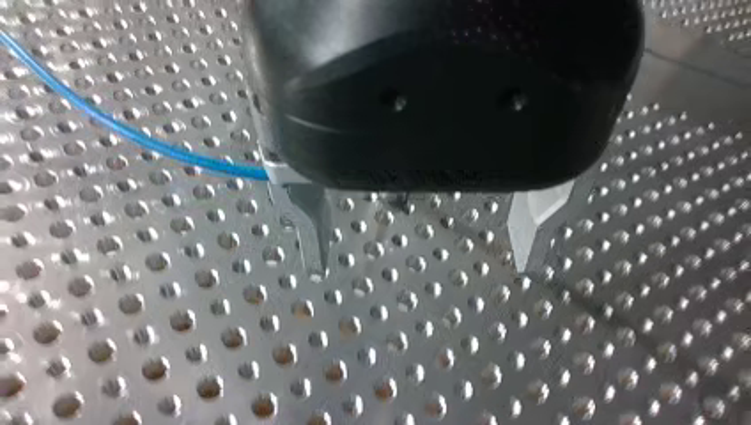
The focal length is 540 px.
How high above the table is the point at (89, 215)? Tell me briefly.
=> Its height is 0.0 inches.
